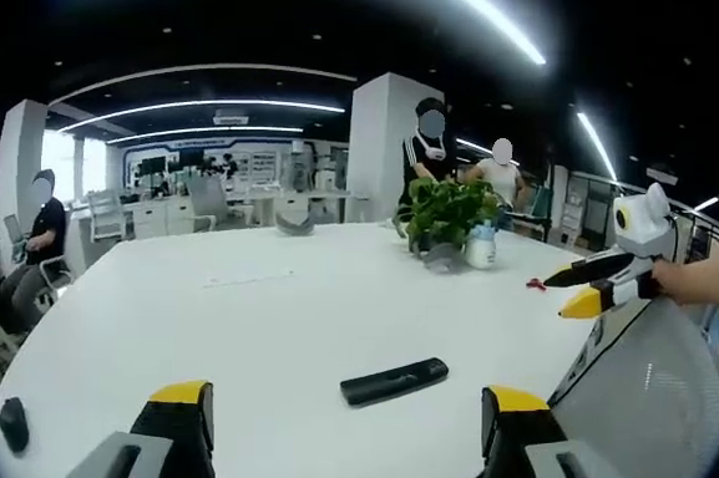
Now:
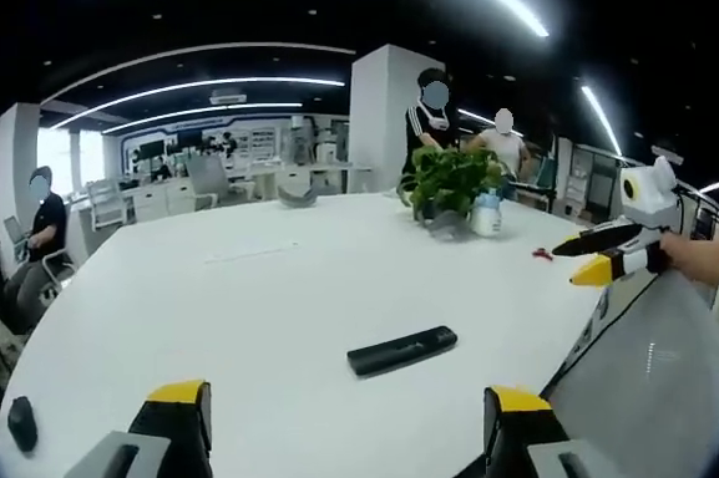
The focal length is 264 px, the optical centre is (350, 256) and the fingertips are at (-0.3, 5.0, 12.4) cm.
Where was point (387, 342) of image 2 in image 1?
[379, 373]
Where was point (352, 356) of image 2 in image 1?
[344, 386]
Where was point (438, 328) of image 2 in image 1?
[429, 359]
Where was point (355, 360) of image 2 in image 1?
[348, 389]
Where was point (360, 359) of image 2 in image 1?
[353, 388]
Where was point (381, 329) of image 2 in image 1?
[373, 358]
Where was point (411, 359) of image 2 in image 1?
[404, 389]
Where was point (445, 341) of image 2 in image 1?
[437, 373]
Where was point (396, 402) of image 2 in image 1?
[388, 431]
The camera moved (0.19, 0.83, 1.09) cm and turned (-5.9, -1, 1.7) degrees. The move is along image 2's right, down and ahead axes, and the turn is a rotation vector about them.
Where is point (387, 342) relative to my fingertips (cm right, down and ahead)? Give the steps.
In image 1: (379, 373)
Lens distortion: small
With the camera's turn undone = (379, 373) rotated by (5.9, 1, -1.7) degrees = (385, 341)
Parallax in x = 385 - 387 = -2 px, too small to triangulate
Estimated depth: about 32.4 cm
Right of the camera: about 4.7 cm
Down from the camera: about 11.1 cm
Offset = (right, down, depth) - fingertips = (4.7, 11.1, 32.4) - (-0.3, 5.0, 12.4) = (5.0, 6.1, 20.0) cm
If I closed now, would that point be between the fingertips? no
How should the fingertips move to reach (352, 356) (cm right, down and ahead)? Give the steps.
In image 1: (344, 386)
Lens distortion: small
With the camera's turn undone = (344, 386) rotated by (5.9, 1, -1.7) degrees = (352, 354)
Parallax in y = 354 - 356 = -2 px, too small to triangulate
Estimated depth: about 29.9 cm
Right of the camera: about 0.2 cm
Down from the camera: about 12.0 cm
Offset = (right, down, depth) - fingertips = (0.2, 12.0, 29.9) - (-0.3, 5.0, 12.4) = (0.5, 7.0, 17.5) cm
If I closed now, would that point be between the fingertips? no
